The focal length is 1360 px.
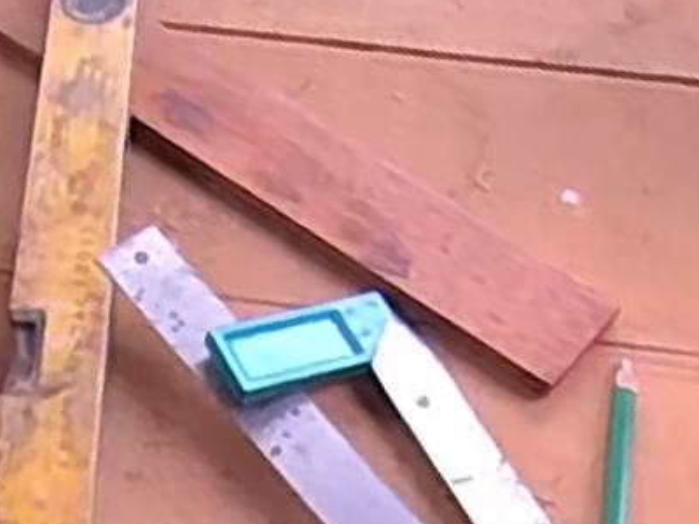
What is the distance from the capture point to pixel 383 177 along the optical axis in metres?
0.743

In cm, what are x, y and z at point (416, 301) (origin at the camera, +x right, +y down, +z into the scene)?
(3.4, 2.0, 70.1)

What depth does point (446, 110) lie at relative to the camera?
2.573ft

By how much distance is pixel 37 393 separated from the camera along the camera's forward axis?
640mm

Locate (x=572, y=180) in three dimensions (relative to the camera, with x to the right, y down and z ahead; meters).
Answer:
(0.123, -0.045, 0.759)

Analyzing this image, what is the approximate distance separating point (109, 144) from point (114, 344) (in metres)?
0.116

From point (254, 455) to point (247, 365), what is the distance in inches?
1.67

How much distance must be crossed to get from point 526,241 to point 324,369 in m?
0.137

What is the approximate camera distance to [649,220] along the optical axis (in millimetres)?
742

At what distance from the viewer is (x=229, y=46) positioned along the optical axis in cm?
80.7

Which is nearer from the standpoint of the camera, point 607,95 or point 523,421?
point 523,421

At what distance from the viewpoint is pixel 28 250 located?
27.07 inches

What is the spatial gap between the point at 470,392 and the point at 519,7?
0.276 metres

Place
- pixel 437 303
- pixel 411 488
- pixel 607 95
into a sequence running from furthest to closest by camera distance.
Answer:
1. pixel 607 95
2. pixel 437 303
3. pixel 411 488

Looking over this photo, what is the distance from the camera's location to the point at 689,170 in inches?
29.99

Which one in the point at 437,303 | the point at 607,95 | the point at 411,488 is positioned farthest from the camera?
the point at 607,95

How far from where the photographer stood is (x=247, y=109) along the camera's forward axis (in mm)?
769

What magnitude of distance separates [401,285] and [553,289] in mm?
77

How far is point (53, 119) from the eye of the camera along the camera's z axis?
0.739 metres

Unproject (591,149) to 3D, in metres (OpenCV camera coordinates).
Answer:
(0.136, -0.063, 0.770)

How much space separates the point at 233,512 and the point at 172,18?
32.9 centimetres
